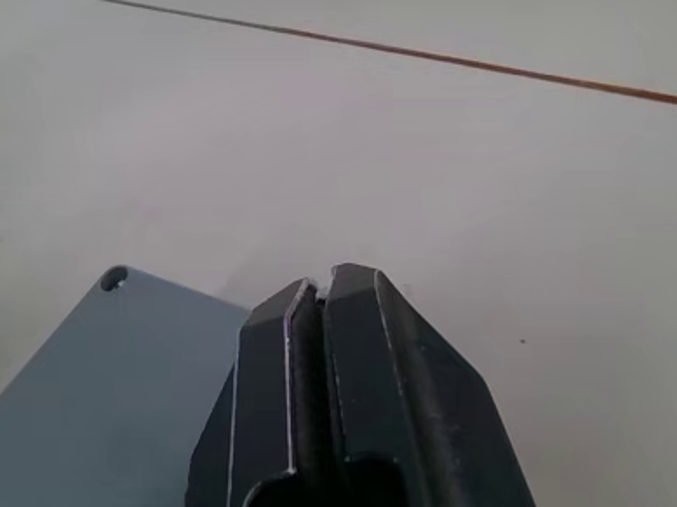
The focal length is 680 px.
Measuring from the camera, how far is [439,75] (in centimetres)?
26.5

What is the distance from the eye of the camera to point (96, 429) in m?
0.12

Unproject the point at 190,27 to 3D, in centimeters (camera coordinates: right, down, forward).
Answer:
(-7.1, -10.8, 32.1)

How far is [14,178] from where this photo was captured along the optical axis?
0.910 ft

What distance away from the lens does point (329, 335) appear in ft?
0.25

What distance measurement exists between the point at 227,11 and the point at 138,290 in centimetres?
21.4

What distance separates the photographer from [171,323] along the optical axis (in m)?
0.14

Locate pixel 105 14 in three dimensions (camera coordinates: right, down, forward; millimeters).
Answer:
(-124, -126, 353)

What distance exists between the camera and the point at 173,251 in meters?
0.21

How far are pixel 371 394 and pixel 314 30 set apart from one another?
26.0 centimetres

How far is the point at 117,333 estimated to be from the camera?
140 mm

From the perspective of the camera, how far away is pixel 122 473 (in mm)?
110

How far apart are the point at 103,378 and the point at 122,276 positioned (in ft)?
0.12

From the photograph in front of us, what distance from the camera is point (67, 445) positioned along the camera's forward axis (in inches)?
4.59

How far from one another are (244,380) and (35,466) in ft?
0.21

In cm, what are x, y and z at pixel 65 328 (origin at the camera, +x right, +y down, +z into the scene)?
(-6.2, 1.7, 15.1)
